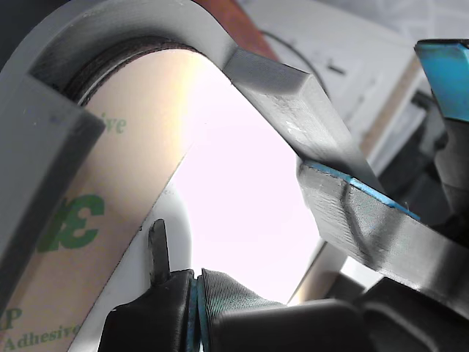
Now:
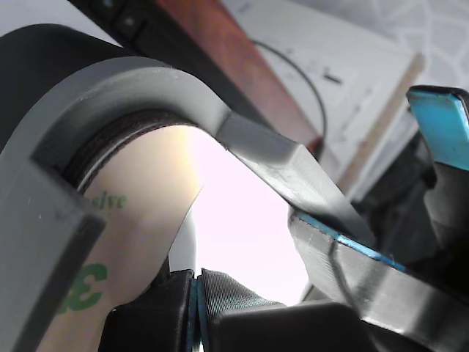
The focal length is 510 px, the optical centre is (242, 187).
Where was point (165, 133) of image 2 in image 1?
[168, 55]
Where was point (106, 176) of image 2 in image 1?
[105, 95]
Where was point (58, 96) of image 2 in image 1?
[59, 16]
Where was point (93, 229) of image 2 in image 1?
[90, 131]
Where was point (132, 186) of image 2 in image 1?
[133, 109]
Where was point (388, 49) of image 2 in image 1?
[392, 40]
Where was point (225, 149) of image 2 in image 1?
[230, 82]
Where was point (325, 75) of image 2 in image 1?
[328, 66]
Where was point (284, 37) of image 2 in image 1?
[288, 28]
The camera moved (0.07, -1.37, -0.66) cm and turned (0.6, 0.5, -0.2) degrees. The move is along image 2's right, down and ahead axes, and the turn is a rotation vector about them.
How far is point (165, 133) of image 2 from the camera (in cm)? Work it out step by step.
Same point in image 1: (168, 55)
Lens distortion: too large to triangulate
Depth by eye ≈ 10.0 cm
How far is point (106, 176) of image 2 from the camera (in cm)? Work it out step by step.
Same point in image 1: (105, 95)
Lens distortion: too large to triangulate
Depth by eye ≈ 9.3 cm
